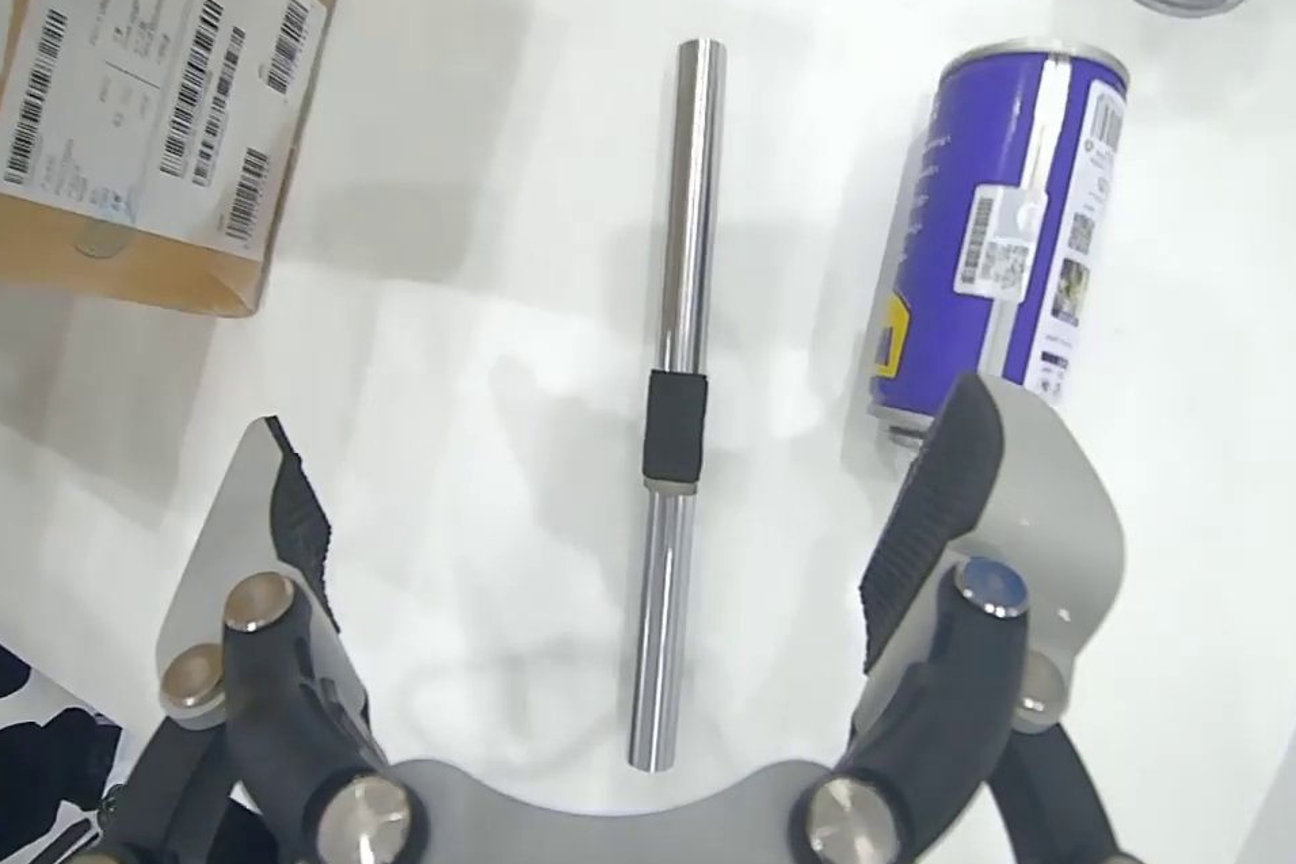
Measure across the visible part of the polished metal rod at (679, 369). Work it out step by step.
Actual span ~ 23.2 cm
Opposite edges: (648, 772), (705, 39)
Span in the image = sqrt((705 - 648)**2 + (772 - 39)**2) = 735 px
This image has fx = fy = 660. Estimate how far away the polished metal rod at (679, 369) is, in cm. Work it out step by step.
Depth = focal length * actual span / span in the image = 660 * 23.2 / 735 = 20.8 cm
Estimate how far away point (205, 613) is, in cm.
8.3
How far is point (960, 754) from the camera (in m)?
0.07
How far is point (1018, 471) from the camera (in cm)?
8.2
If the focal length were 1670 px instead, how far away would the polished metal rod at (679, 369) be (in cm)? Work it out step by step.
Depth = focal length * actual span / span in the image = 1670 * 23.2 / 735 = 52.7 cm
